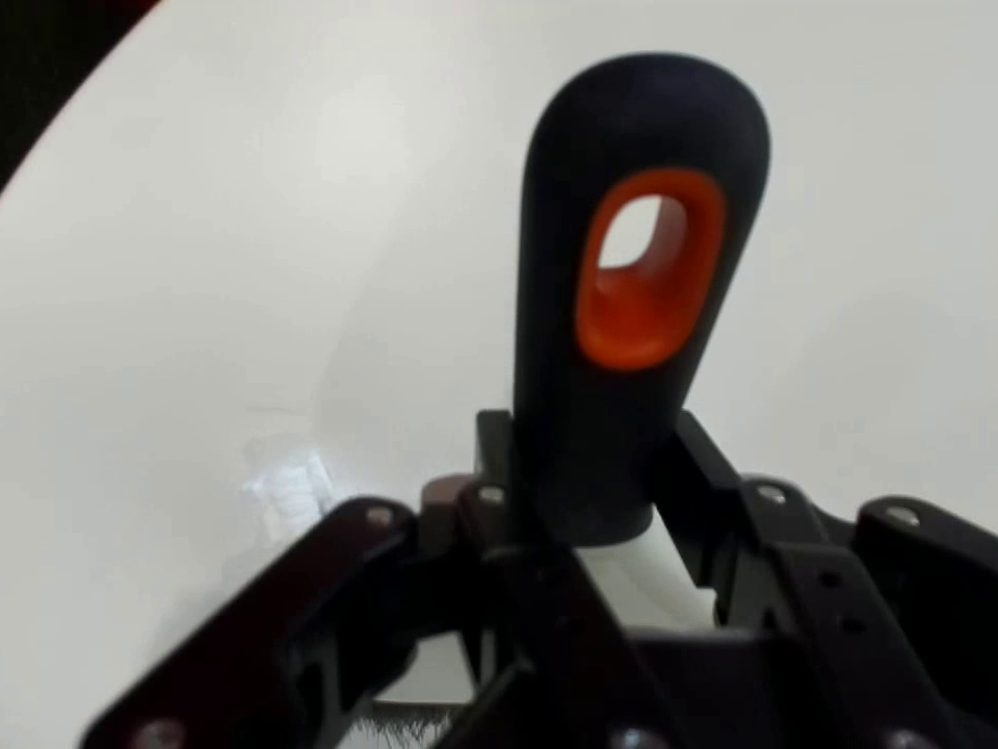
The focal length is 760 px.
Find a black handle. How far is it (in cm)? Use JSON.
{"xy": [652, 126], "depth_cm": 9.9}
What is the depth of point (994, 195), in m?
0.314
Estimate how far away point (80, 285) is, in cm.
30.8
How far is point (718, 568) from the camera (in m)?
0.133
